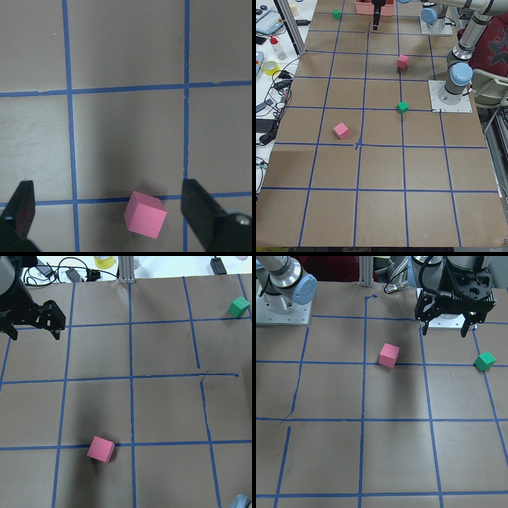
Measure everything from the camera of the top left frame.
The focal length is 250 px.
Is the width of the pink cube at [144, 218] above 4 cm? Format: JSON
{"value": true}
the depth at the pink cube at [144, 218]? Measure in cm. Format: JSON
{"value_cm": 47.0}
